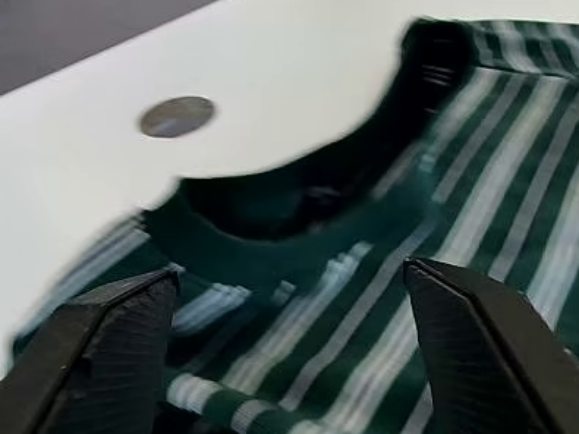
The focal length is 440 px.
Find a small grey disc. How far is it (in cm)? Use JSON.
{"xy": [176, 118], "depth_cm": 35.2}
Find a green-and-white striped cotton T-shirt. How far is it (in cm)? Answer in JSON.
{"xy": [537, 156], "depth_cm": 25.2}
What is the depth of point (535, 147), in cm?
25.7
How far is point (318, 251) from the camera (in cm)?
21.9
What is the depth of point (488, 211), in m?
0.232
